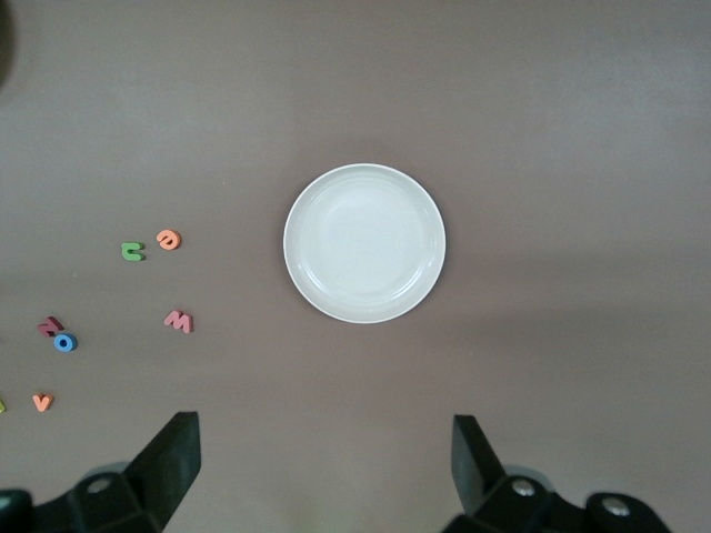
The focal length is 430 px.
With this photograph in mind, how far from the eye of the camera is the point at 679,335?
564 millimetres

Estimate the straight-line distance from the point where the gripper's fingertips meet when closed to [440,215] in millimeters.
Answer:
391

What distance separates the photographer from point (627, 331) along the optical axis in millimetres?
565

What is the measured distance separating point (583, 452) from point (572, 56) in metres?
0.525

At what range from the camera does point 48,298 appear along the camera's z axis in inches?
22.69

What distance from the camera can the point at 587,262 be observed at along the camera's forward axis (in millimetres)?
547

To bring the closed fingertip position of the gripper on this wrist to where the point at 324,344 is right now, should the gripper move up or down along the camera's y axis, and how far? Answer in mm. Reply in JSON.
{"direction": "down", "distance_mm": 44}

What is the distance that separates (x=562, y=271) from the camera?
21.66 inches

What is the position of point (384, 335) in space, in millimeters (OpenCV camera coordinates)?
(36, 91, 576)

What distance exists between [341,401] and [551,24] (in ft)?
1.764

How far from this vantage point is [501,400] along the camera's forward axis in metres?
0.591

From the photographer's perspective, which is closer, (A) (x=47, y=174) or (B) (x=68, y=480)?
(A) (x=47, y=174)

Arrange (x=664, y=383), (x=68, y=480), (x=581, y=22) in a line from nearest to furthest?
(x=581, y=22) < (x=664, y=383) < (x=68, y=480)

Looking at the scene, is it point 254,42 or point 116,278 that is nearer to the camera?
point 254,42

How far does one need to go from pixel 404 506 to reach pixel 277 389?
0.861ft

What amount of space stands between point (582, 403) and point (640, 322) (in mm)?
134

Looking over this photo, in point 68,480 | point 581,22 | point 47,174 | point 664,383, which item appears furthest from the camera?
point 68,480

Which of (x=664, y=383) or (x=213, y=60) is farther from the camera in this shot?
(x=664, y=383)

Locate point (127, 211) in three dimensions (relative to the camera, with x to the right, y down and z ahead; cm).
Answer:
(-29.6, -7.3, 54.8)

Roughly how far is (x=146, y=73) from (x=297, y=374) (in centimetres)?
42.5

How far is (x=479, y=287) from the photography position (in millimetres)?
558

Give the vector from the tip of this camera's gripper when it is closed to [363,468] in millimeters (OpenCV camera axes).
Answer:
(19, 230, 457)

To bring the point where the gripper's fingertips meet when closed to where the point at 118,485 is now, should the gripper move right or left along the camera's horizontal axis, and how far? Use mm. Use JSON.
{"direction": "left", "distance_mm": 50}

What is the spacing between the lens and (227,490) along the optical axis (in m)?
0.635

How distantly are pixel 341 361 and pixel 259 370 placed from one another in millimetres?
115

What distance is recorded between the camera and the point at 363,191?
53.0cm

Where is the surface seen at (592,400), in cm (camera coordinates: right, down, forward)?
(32.3, 18.2, 58.7)
